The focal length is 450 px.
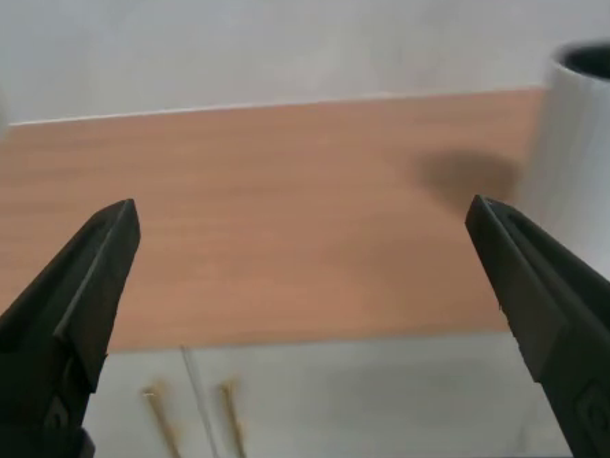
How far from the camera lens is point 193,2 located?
0.782 meters

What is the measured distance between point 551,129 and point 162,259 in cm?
42.2

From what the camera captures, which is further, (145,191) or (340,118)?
(340,118)

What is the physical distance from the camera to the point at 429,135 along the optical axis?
76.3 cm

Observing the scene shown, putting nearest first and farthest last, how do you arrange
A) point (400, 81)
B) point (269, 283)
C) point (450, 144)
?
point (269, 283) < point (450, 144) < point (400, 81)

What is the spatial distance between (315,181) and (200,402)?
332 millimetres

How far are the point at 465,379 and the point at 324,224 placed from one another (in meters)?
0.240

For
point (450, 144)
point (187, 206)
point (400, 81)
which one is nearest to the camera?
point (187, 206)

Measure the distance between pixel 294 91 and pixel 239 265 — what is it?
0.508 meters

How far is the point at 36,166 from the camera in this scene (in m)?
0.726

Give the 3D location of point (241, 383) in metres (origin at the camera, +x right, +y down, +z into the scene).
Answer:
(-0.070, 0.168, 0.481)

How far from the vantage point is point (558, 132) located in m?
0.415

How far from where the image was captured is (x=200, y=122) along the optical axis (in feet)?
2.759

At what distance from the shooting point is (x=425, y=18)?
839mm

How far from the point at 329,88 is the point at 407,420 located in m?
0.623

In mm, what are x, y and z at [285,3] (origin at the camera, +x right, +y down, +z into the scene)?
(-36, -404, 799)

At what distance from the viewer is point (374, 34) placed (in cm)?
84.8

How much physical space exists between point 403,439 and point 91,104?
0.826 meters

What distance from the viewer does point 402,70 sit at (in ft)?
2.932

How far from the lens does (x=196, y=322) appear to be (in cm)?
43.8

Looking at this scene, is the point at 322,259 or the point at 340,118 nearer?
the point at 322,259

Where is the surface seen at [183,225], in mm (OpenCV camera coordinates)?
(-159, -4, 570)
